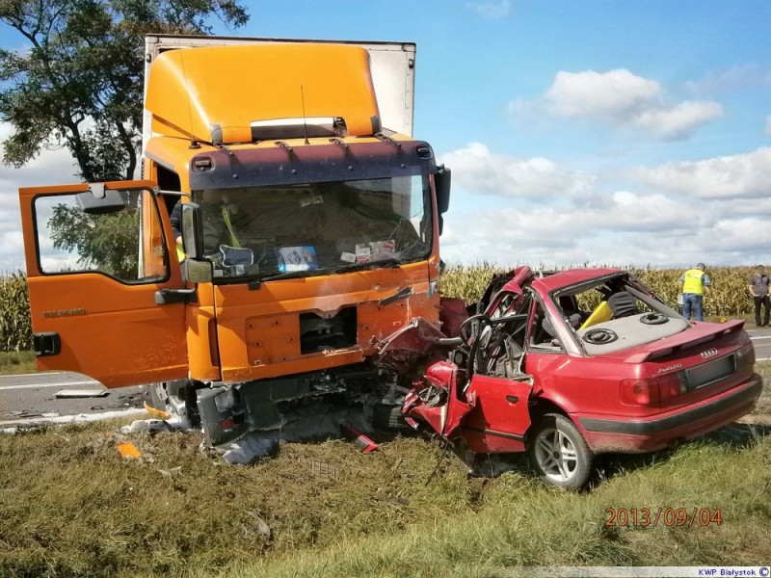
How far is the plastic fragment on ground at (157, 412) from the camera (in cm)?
875.8
